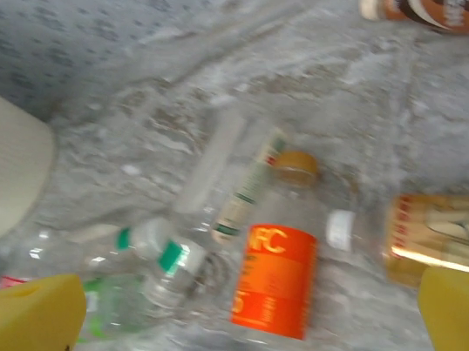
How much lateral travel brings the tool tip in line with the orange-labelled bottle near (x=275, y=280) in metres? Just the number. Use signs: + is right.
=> 0.019
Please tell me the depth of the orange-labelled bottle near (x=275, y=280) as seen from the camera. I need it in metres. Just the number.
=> 0.245
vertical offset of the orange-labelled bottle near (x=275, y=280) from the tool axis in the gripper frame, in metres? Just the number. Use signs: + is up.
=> -0.112
